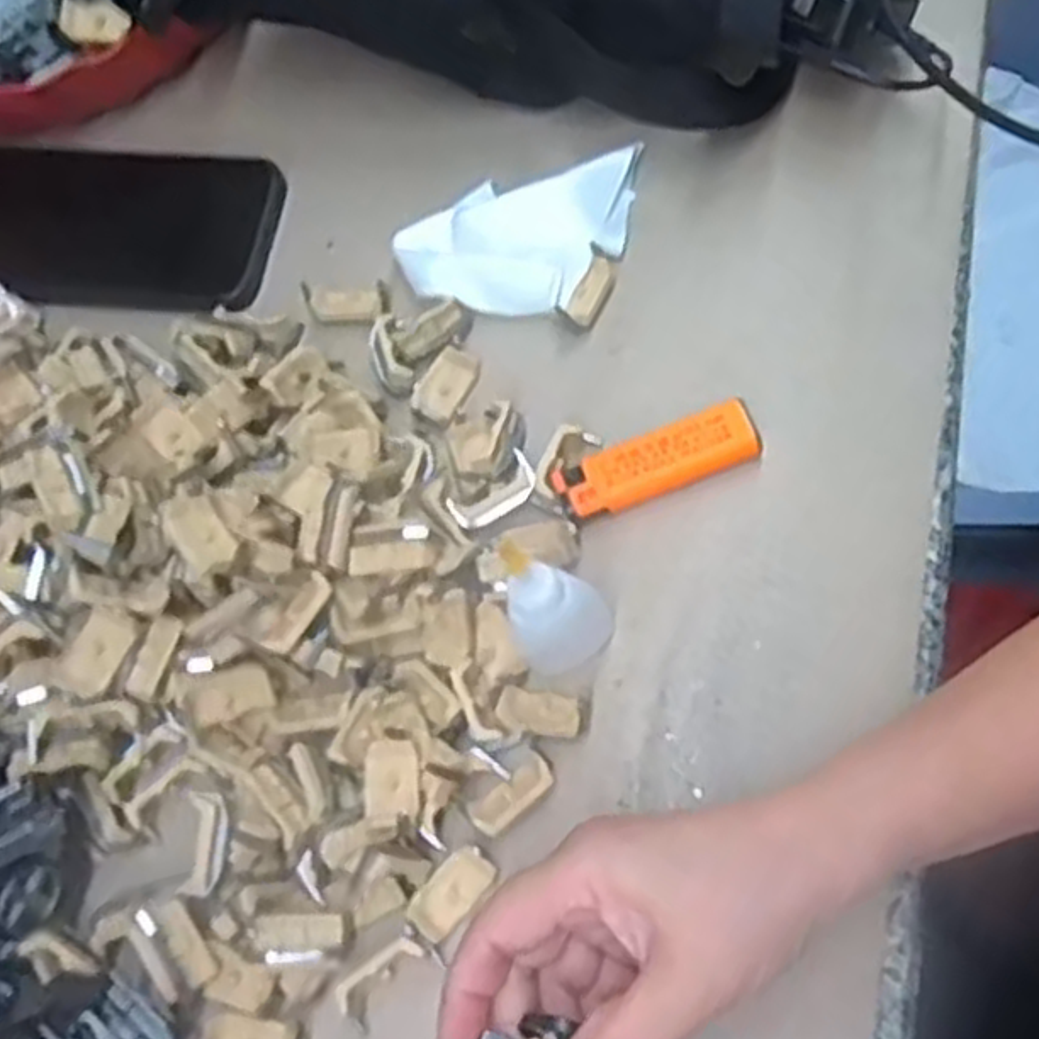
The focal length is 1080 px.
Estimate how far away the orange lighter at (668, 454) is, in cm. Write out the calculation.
Edge pixels: (558, 500), (755, 424)
True size: about 8.2 cm
Apparent size = sqrt((755 - 558)^2 + (500 - 424)^2) = 211 px
Depth = focal length * true size / apparent size = 1080 * 8.2 / 211 = 42.0 cm
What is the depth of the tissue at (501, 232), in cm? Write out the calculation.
Edge pixels: (394, 262), (635, 199)
True size: about 10.6 cm
Apparent size = sqrt((635 - 394)^2 + (262 - 199)^2) = 249 px
Depth = focal length * true size / apparent size = 1080 * 10.6 / 249 = 46.0 cm
